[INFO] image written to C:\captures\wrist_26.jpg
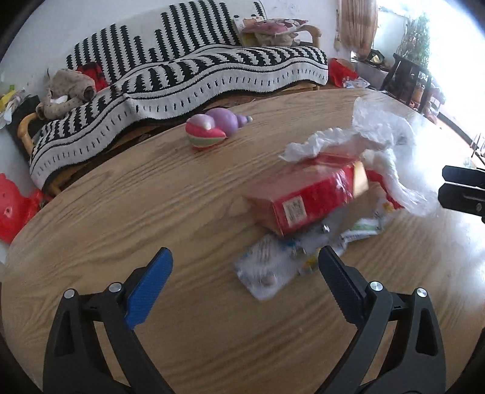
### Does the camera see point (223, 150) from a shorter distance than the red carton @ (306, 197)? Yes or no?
no

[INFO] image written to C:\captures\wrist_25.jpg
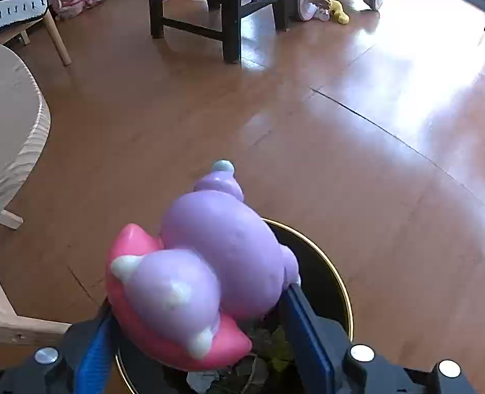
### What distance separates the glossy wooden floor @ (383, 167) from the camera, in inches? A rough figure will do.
29 inches

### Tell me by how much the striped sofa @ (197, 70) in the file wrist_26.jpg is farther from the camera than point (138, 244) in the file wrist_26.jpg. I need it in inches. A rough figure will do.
18 inches

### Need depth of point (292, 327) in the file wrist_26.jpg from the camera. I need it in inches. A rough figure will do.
4 inches

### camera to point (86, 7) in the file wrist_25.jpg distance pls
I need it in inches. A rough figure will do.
55 inches

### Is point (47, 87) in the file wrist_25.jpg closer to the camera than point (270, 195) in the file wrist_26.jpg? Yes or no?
no

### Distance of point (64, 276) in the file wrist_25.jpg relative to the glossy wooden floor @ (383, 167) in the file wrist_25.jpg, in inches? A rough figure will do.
31 inches

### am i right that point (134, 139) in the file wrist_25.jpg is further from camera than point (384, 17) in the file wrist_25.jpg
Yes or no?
no

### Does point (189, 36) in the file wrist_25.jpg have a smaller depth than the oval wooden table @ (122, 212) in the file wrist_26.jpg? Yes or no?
no

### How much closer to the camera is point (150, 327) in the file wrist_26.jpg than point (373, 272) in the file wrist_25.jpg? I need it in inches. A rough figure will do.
19 inches

